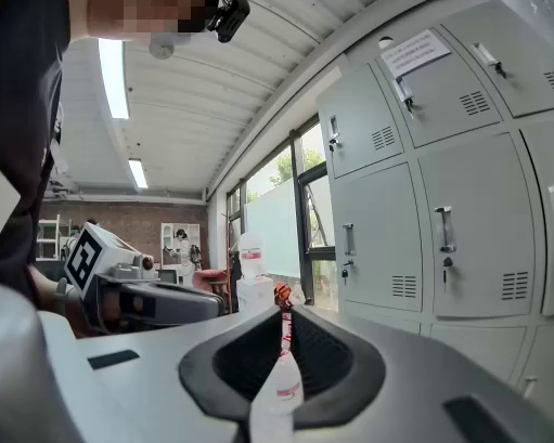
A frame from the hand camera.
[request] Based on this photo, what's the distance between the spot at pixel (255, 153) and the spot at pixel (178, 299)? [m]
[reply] The distance is about 2.66 m.
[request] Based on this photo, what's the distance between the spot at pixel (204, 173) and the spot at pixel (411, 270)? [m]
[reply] The distance is about 3.98 m.
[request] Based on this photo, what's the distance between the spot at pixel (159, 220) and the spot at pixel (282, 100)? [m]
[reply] The distance is about 3.98 m.
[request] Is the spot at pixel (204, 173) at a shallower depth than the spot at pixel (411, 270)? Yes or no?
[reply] No
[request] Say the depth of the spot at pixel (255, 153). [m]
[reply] Looks like 2.50 m.
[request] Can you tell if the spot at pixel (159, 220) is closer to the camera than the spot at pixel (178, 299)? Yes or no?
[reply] No
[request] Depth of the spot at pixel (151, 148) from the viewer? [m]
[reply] Close to 2.31 m.
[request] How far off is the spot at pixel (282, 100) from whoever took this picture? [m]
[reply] Maybe 1.61 m.
